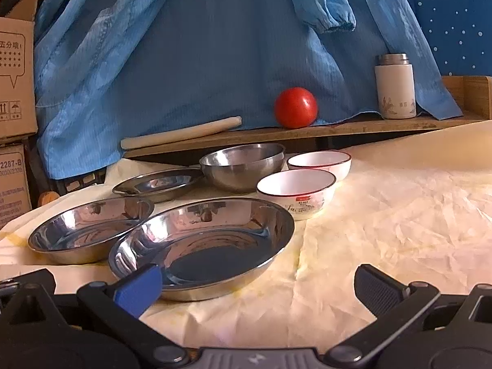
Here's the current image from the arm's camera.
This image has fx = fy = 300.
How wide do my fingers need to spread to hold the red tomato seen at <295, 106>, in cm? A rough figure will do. 7cm
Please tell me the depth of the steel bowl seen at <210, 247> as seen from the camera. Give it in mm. 269mm
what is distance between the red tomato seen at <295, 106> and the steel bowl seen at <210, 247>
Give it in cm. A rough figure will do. 28cm
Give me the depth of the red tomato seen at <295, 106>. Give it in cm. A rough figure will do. 46cm
